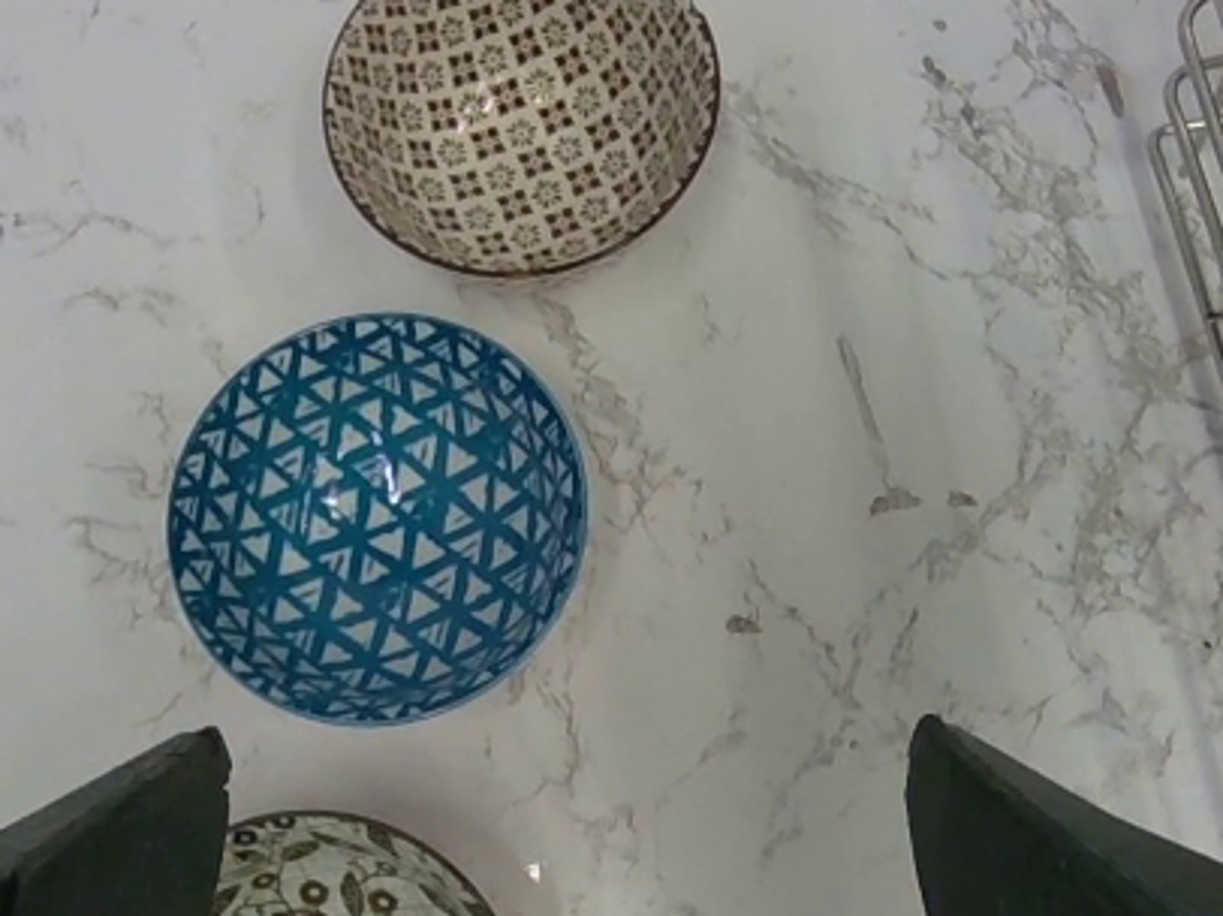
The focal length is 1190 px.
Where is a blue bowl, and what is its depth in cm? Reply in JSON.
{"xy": [375, 525], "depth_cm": 37.5}
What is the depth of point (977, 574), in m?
0.366
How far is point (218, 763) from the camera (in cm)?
14.7
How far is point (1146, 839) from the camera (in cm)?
10.3
